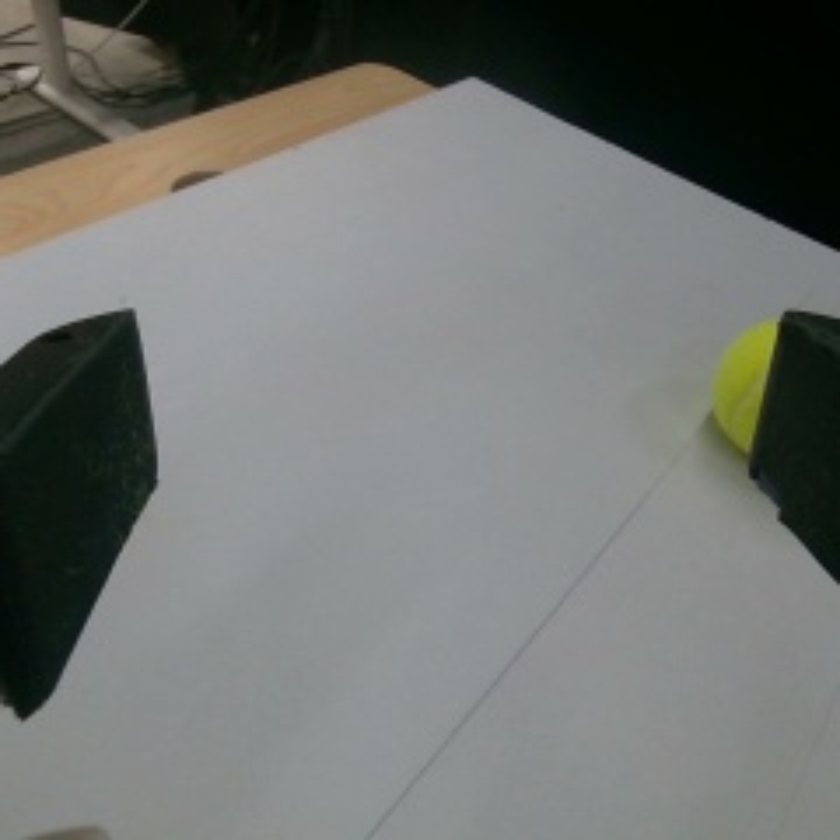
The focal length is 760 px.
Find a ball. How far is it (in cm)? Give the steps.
Pixel: (740, 376)
Opposite edges: (727, 439), (752, 326)
Span in the image = sqrt((752 - 727)**2 + (439 - 326)**2) = 116 px
Physical span ~ 4.9 cm
Distance = focal length * physical span / span in the image = 760 * 4.9 / 116 = 32.1 cm
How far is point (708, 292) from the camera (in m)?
0.44
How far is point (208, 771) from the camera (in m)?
0.22
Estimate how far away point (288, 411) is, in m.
0.32
